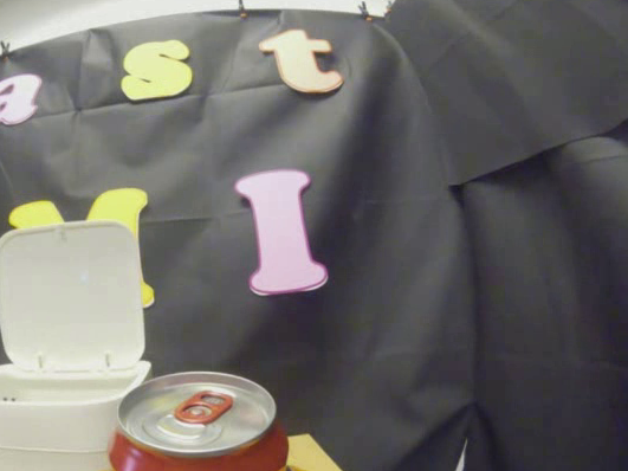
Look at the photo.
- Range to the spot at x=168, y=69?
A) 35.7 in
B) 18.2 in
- A
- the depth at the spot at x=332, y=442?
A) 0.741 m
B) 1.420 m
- A
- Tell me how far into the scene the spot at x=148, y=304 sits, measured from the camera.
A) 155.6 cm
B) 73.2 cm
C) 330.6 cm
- B
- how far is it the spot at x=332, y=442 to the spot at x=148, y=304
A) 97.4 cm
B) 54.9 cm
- B
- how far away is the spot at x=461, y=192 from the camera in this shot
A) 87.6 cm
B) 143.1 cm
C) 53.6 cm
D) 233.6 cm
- A
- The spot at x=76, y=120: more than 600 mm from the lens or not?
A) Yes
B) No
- A
